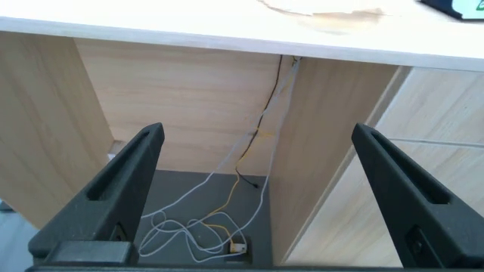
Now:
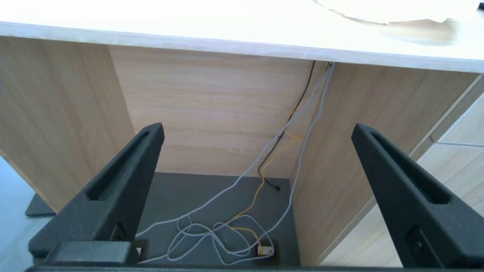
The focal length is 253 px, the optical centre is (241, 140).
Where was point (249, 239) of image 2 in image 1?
[222, 236]
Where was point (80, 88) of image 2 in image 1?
[39, 81]
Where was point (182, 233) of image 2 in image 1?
[156, 229]
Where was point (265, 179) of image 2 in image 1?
[240, 176]
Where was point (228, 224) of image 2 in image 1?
[203, 221]
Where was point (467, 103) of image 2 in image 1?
[390, 96]
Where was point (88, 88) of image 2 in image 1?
[50, 81]
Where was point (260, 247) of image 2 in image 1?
[232, 244]
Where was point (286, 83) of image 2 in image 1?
[255, 79]
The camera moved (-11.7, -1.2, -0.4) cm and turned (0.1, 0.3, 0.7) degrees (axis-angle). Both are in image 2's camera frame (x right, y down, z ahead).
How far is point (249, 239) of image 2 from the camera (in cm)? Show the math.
Same point in image 1: (222, 236)
Lens distortion: small
Corrected for the turn = (222, 236) rotated by (-0.1, -0.3, -0.7) degrees = (222, 237)
Disparity in x = 222 - 249 = -27 px
Pixels from centre = 222 - 241 = -19 px
Depth = (focal length · move right - pixels from centre · move ahead) / disparity = (253 · (-11.7) - (-19) · (-0.4)) / (-27) = (-2960.1 - 7.6) / (-27) = -2967.7 / (-27) = 109.9 cm
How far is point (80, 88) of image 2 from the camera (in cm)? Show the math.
Same point in image 1: (39, 81)
Lens distortion: small
Corrected for the turn = (39, 81) rotated by (-0.1, -0.3, -0.7) degrees = (36, 84)
Disparity in x = 36 - 80 = -44 px
Pixels from centre = 36 - 241 = -205 px
Depth = (focal length · move right - pixels from centre · move ahead) / disparity = (253 · (-11.7) - (-205) · (-0.4)) / (-44) = (-2960.1 - 82) / (-44) = -3042.1 / (-44) = 69.1 cm
